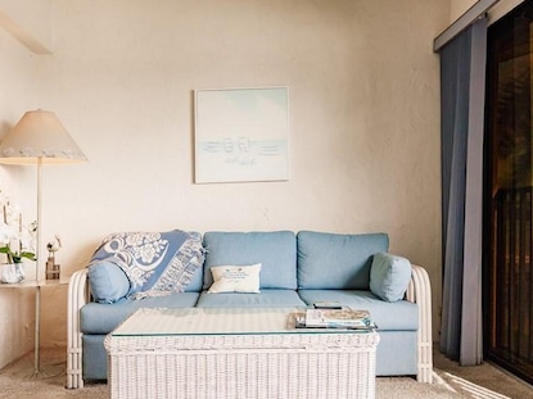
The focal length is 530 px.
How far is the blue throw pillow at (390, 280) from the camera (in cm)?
309.4
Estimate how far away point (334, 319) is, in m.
1.979
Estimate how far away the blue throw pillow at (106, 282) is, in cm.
301.8
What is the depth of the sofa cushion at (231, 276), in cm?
341.5
